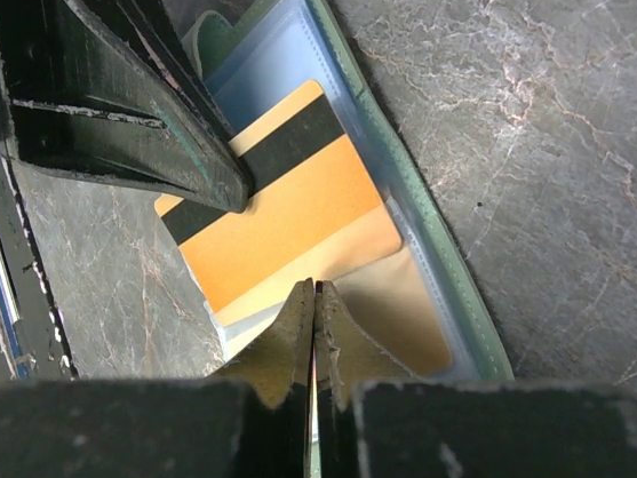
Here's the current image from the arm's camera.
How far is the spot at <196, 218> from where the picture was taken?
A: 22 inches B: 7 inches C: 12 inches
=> B
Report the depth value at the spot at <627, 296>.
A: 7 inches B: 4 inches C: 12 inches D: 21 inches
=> B
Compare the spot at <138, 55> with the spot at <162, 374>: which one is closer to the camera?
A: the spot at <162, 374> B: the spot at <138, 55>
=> B
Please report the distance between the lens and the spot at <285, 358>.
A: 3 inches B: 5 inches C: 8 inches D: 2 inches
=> A
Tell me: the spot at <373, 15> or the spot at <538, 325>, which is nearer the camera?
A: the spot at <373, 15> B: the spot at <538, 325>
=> B
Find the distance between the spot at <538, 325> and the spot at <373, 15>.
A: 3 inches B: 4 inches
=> B
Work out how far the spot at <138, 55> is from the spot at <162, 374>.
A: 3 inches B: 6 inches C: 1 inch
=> B
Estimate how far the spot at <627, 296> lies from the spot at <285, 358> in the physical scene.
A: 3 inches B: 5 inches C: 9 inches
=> A
